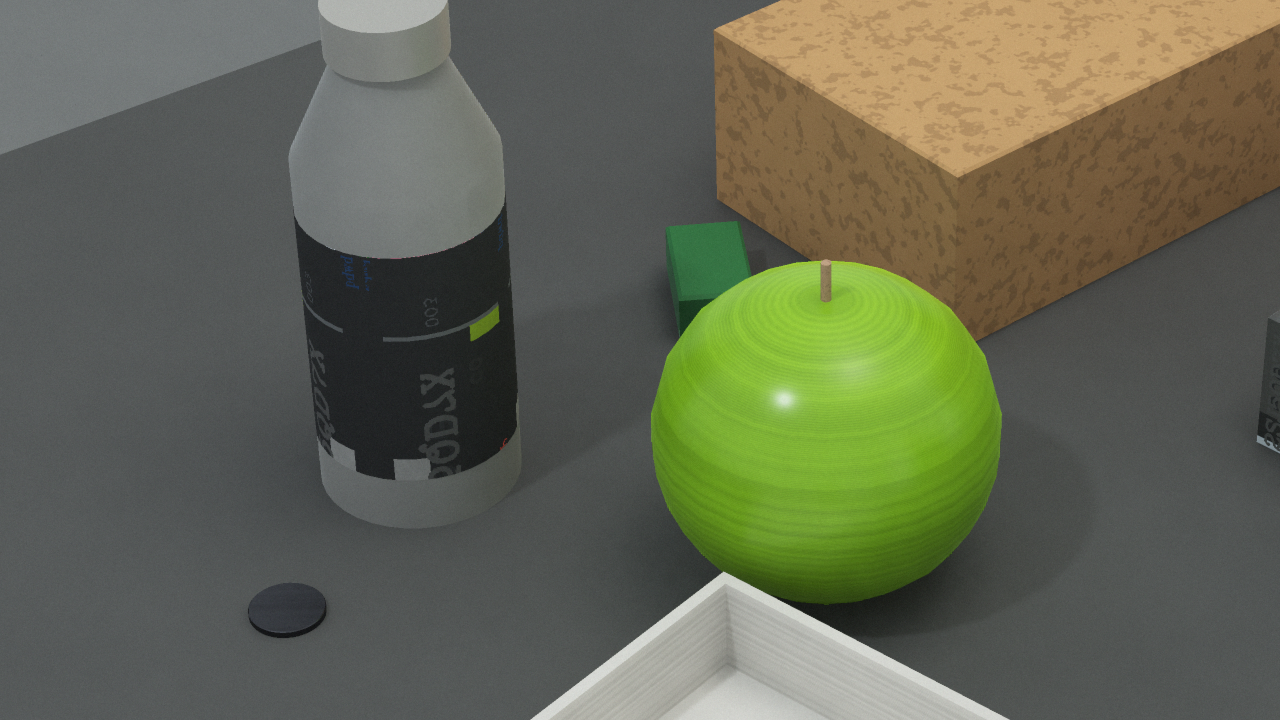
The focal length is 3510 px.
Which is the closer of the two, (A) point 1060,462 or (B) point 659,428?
(B) point 659,428

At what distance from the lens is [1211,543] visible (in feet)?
2.800

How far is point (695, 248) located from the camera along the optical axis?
36.94 inches

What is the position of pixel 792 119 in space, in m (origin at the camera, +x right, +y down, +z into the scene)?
(0.041, -0.064, 0.937)

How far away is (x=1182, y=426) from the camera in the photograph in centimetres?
89.2

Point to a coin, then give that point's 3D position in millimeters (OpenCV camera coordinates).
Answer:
(287, 610), at (-84, 60, 840)

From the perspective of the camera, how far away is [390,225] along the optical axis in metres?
0.815

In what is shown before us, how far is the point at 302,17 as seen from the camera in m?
2.722

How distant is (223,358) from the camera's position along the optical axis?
36.57 inches

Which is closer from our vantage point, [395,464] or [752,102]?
[395,464]

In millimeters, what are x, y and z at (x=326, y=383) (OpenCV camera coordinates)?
(-76, 6, 853)

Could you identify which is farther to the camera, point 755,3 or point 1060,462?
point 755,3

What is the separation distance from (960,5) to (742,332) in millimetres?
186

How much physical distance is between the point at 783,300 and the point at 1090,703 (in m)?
0.117

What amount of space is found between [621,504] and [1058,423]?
0.115 m

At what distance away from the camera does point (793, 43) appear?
94.3 cm

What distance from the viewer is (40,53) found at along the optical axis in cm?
268.9

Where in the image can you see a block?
(703, 265)

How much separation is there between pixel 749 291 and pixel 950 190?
0.095 metres
